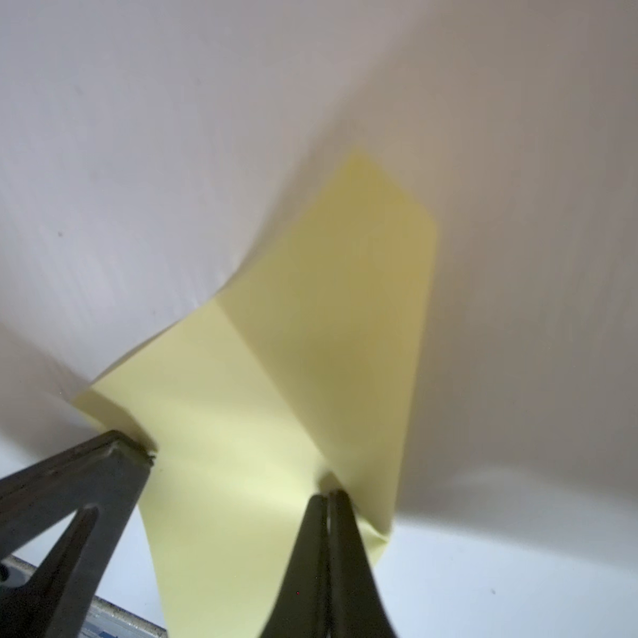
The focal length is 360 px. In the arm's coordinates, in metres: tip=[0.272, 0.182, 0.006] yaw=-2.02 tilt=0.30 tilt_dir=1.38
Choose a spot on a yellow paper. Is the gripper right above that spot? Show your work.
Yellow paper: at (265, 395)
Spot straight below the gripper: (327, 511)
Error right in the picture ≈ -0.014 m
Error up in the picture ≈ 0.038 m
Picture right, in the arm's axes = (cos(yaw), sin(yaw)) = (cos(-2.02), sin(-2.02)) = (-0.434, -0.901)
Picture up, in the arm's axes = (-sin(yaw), cos(yaw)) = (0.901, -0.434)
Move = error right × picture right + error up × picture up = -0.014 × (-0.434, -0.901) + 0.038 × (0.901, -0.434) = (0.040, -0.004) m
New position = tip + move = (0.272, 0.182) + (0.040, -0.004) = (0.312, 0.178) m
Length of the move = √(0.040² + (-0.004)²) = 0.040 m
Lined up (within 0.02 m)? 0.040 ≥ 0.02, so no
